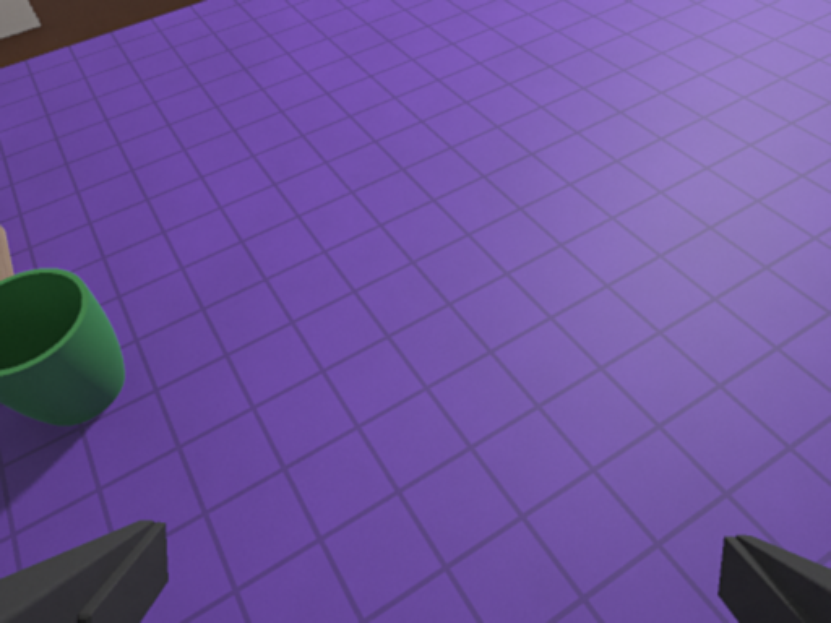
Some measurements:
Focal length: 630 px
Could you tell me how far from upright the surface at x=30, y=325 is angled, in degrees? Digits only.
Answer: 7
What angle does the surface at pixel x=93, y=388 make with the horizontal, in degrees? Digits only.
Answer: 80
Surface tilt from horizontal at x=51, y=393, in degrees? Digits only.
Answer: 85
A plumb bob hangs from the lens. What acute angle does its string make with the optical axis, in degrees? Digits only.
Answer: 39
